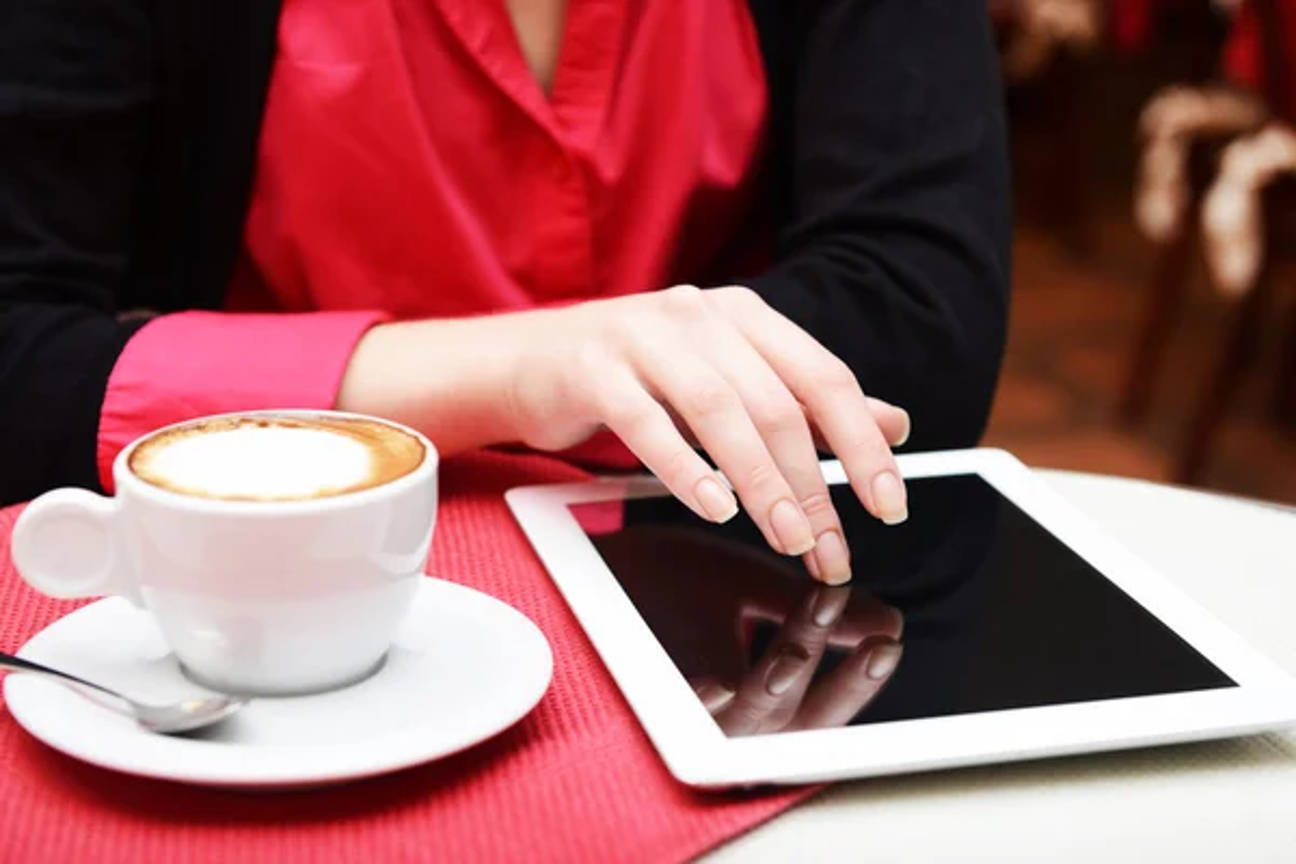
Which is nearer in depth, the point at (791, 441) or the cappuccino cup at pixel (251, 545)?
cappuccino cup at pixel (251, 545)
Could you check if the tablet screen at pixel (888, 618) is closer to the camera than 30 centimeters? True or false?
false
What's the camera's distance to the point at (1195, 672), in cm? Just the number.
72.1
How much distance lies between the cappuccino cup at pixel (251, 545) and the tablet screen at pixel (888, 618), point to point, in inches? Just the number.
7.8
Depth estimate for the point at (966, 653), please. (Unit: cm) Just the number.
72.4
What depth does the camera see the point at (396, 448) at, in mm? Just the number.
714
